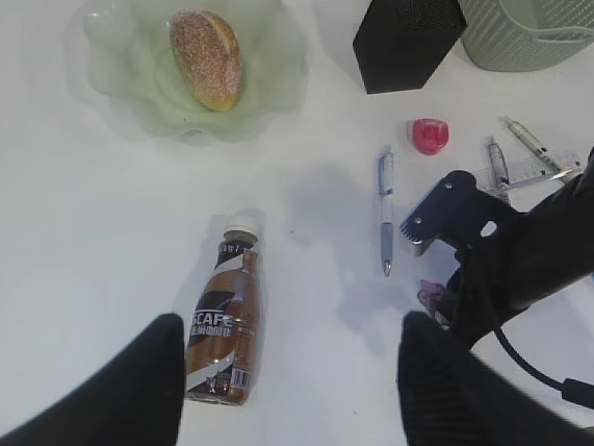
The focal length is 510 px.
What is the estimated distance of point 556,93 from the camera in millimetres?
652

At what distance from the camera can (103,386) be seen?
86 millimetres

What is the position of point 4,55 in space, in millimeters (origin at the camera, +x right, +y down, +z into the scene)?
(-300, -171, 519)

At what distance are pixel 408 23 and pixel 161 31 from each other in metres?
0.262

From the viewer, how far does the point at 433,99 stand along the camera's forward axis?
611 mm

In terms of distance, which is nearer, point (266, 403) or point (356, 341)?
point (266, 403)

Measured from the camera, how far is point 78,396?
0.083 metres

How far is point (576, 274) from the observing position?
1.055 ft

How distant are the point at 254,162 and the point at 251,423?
254mm

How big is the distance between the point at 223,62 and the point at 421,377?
0.453 m

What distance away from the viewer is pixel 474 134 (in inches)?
23.87

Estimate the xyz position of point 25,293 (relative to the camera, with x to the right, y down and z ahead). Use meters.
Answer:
(-0.240, 0.062, 0.450)

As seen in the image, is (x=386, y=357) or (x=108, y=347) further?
(x=386, y=357)

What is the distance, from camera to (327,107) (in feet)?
1.895

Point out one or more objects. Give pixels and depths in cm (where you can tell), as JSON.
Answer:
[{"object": "coffee", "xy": [226, 326], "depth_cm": 41.9}, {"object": "basket", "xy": [533, 24]}, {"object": "pink sharpener", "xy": [429, 137], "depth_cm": 57.2}, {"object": "pen holder", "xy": [407, 28], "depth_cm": 49.5}]

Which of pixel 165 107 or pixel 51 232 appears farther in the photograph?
pixel 165 107

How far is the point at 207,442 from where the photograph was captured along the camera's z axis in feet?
1.450

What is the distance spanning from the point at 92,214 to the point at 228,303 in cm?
16.7
